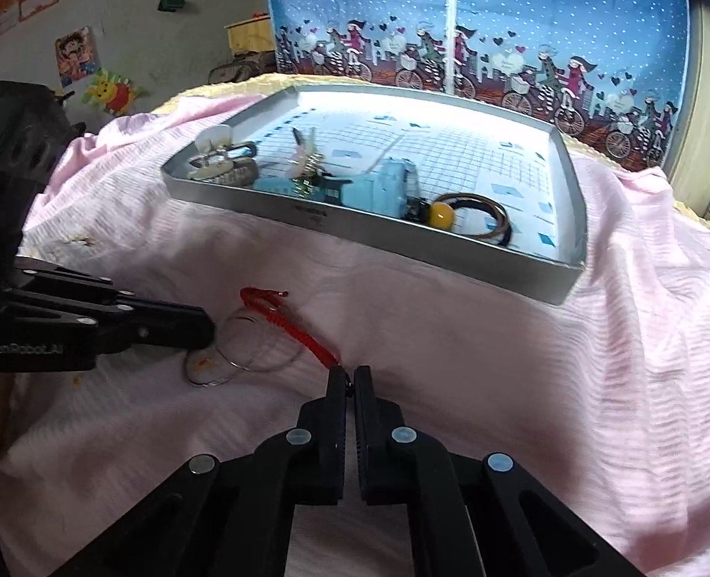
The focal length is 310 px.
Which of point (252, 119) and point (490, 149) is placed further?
point (252, 119)

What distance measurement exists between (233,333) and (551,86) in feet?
3.28

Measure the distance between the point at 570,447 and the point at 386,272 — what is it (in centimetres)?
13.0

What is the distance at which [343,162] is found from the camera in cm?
26.0

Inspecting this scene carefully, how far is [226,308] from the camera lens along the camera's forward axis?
16.0 cm

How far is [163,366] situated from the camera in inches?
5.09

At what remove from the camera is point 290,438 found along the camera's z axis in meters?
0.07

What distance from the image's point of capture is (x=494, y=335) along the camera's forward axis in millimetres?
140

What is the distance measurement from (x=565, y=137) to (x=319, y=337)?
42.9 centimetres

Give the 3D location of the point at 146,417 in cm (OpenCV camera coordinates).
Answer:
(-9.6, 5.9, 11.0)

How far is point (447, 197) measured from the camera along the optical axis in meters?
0.21

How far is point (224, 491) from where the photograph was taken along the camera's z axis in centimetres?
5.7

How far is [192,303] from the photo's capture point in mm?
159

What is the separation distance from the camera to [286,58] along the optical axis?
1.02 metres

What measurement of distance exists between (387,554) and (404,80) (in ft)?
3.74

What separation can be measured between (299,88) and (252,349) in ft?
1.27

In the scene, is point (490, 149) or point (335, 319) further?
point (490, 149)

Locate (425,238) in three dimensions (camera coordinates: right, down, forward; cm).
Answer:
(3.8, -2.7, 16.4)

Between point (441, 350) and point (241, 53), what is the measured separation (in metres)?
1.75

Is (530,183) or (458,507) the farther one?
(530,183)

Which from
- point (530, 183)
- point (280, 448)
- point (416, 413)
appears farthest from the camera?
point (530, 183)

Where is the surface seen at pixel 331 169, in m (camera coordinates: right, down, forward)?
(-0.020, -0.102, 0.253)

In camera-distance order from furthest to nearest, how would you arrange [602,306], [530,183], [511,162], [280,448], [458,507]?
[511,162] > [530,183] > [602,306] > [280,448] > [458,507]
